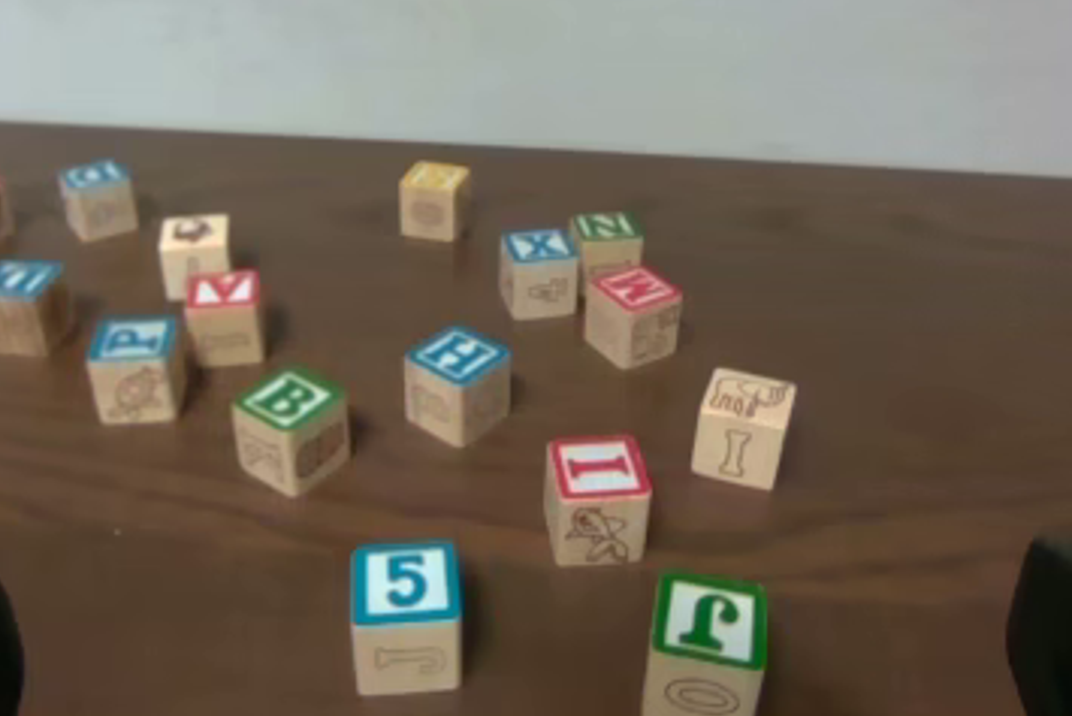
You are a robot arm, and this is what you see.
After rotating the frame by 180°, which direction from the blue-faced cube at (134, 367), left or right, would you look to find the block at (403, 602)?
=> Left.
If the block at (403, 602) were slid straight toward the blue-faced cube at (134, 367), would it move left or right across the image?
=> Left.
If you slide a card upward over the picture from the bottom, which of the blue-faced cube at (134, 367) or the block at (403, 602) disappears later?
=> The blue-faced cube.
